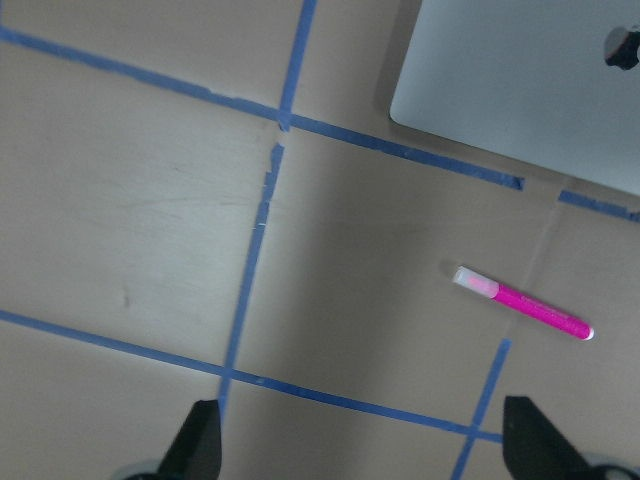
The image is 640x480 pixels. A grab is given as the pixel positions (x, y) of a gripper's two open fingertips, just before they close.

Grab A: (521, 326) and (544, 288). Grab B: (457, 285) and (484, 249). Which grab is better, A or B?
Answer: A

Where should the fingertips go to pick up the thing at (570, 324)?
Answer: [[514, 319], [534, 287]]

